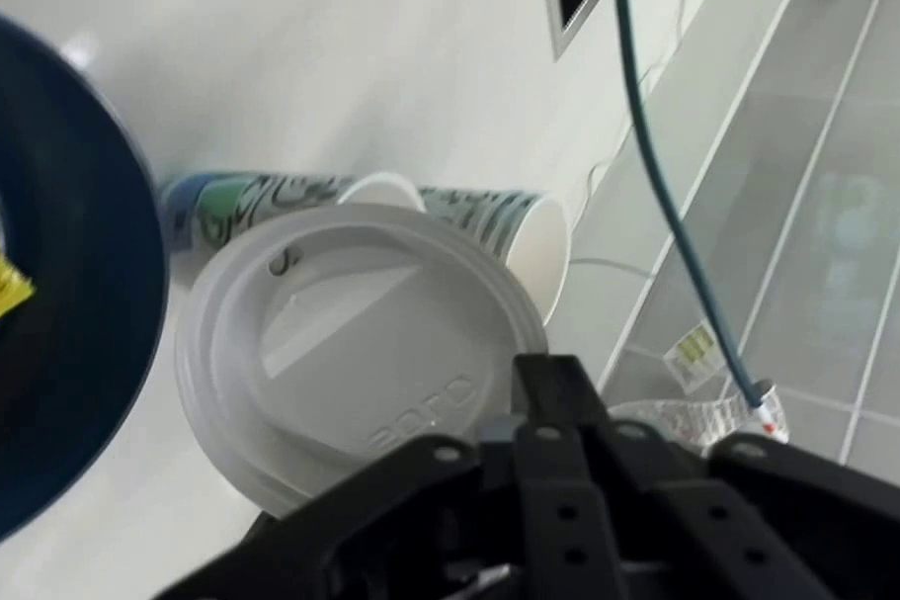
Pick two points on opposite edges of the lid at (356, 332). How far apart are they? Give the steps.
Physical size ≈ 8.6 cm
Opposite edges: (182, 407), (508, 268)
Size in the image = √((508 − 182)² + (407 − 268)²) = 354 px
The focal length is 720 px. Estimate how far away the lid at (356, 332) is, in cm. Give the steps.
Distance from the camera = focal length × physical size ÷ size in the image = 720 × 8.6 ÷ 354 = 17.5 cm
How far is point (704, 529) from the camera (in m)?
0.094
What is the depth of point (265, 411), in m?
0.178
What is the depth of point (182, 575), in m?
0.427
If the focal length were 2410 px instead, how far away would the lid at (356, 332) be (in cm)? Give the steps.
Distance from the camera = focal length × physical size ÷ size in the image = 2410 × 8.6 ÷ 354 = 58.5 cm
